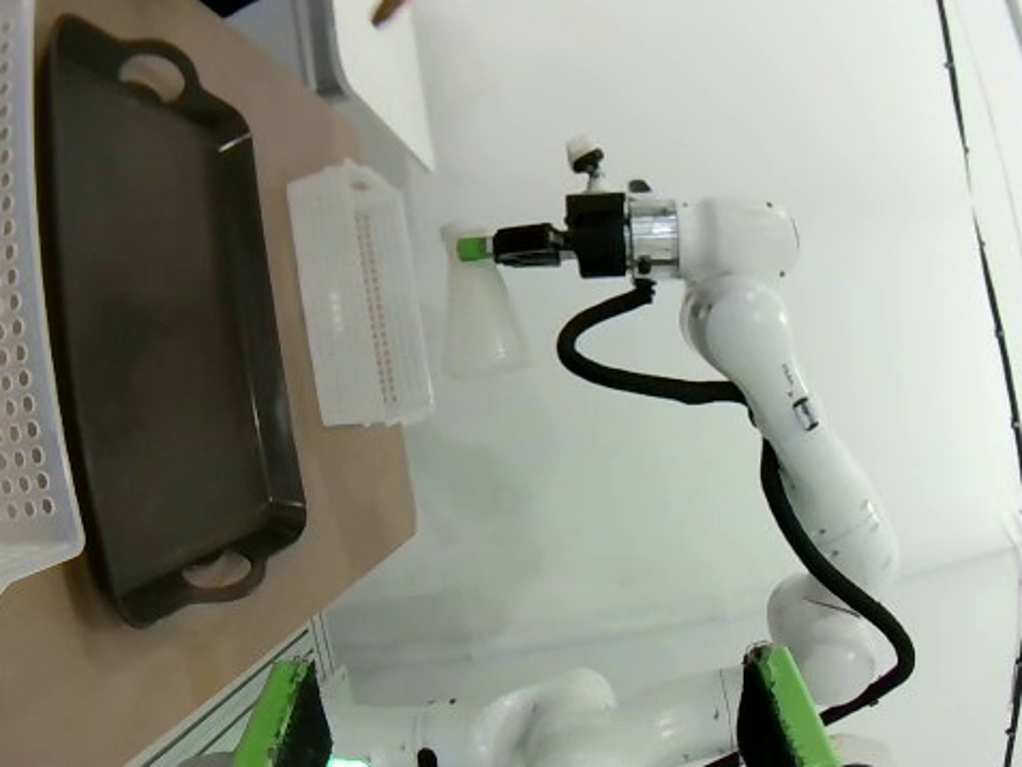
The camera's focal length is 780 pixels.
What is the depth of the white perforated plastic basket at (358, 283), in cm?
82.5
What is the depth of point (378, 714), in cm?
102.1
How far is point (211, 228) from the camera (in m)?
0.608
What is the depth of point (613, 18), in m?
1.545
